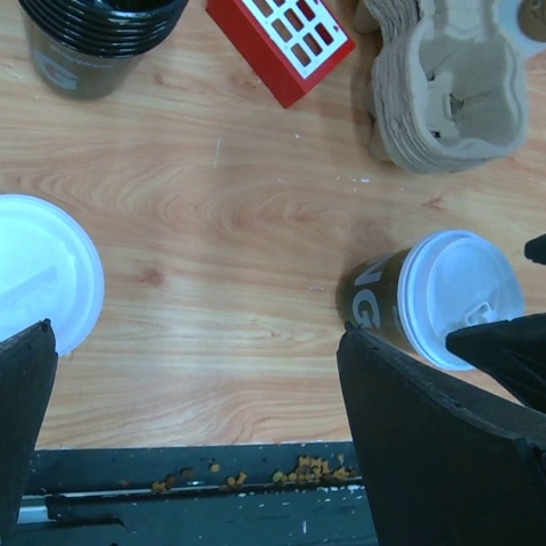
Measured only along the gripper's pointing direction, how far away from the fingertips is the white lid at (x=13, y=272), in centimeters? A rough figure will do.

9 centimeters

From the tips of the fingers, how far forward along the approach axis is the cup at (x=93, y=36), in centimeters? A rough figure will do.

15 centimeters

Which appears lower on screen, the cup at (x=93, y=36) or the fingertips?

the fingertips

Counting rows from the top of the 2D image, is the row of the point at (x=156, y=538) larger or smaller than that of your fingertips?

larger

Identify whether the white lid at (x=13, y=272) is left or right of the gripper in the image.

left

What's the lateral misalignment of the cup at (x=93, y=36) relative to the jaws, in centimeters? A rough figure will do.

left: 5 centimeters

